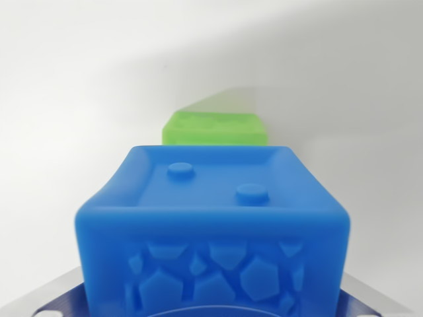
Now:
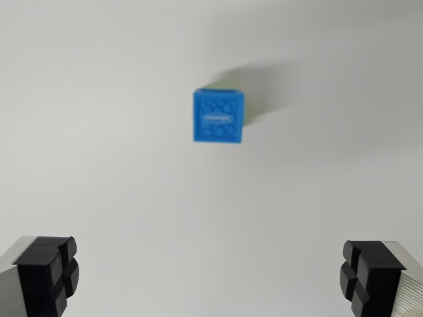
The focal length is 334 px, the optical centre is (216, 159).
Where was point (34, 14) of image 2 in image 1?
out of view
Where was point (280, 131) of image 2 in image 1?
[339, 194]
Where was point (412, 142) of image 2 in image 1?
out of view
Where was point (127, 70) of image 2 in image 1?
[20, 76]
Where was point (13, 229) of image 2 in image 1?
out of view
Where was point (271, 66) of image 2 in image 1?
[327, 63]
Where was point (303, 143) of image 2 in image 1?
[383, 216]
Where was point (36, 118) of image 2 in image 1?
out of view
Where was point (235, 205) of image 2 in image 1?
out of view
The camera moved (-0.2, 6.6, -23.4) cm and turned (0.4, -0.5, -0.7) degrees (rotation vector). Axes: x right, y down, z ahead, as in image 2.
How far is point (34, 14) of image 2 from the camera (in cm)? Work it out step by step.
In image 1: out of view, so can't triangulate
Depth ≈ 42.9 cm
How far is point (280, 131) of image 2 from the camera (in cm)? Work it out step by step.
In image 1: (339, 194)
Lens distortion: small
Without the rotation = (339, 194) rotated by (-0.4, 0.5, 0.7) degrees = (342, 198)
Parallax in y = 198 - 131 = 67 px
Pixels from centre = 198 - 159 = 39 px
Depth = (focal length × move down - pixels from centre × move ahead) / parallax = (334 × 6.6 - 39 × (-23.4)) / 67 = (2204.4 - (-912.6)) / 67 = 3117 / 67 = 46.5 cm
